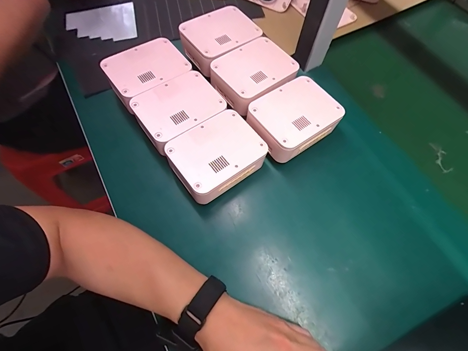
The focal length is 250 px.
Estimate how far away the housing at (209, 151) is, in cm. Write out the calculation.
Endpoints: (179, 178), (252, 128)
Actual size ≈ 13.1 cm
Apparent size = sqrt((252 - 179)^2 + (178 - 128)^2) = 88 px
Depth = focal length * actual size / apparent size = 250 * 13.1 / 88 = 37.2 cm
